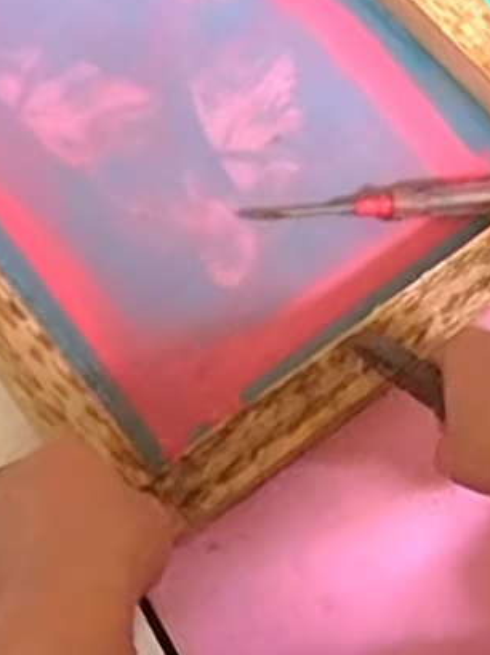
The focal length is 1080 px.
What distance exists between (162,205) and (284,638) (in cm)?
25.8

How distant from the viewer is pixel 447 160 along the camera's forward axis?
2.190 feet

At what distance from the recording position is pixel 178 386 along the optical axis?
0.631 metres

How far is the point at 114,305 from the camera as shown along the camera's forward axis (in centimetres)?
63.7

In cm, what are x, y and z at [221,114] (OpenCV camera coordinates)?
(-1.5, -13.5, 67.7)

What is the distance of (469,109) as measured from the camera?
2.204 feet

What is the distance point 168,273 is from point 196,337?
4.2 centimetres

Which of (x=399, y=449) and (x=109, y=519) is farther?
(x=399, y=449)

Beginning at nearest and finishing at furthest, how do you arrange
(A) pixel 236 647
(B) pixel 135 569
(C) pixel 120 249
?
(B) pixel 135 569
(A) pixel 236 647
(C) pixel 120 249

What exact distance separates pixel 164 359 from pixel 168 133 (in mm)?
145

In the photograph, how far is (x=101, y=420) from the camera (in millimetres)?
585

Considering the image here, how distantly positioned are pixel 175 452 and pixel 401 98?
0.264 meters

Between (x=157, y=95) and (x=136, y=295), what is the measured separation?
0.135 metres

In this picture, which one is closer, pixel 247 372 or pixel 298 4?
pixel 247 372

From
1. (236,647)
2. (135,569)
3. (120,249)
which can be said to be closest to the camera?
(135,569)

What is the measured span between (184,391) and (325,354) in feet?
0.290

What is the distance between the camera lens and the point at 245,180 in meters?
0.663

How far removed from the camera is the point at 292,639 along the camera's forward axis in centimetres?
59.1

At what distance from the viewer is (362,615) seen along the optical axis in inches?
23.50

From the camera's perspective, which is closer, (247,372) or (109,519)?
(109,519)

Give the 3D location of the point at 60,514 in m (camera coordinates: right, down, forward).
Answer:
(-0.077, 0.078, 0.463)

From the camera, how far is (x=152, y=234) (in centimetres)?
65.1

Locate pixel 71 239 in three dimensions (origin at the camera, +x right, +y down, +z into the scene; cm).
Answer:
(-10.3, -5.3, 64.8)
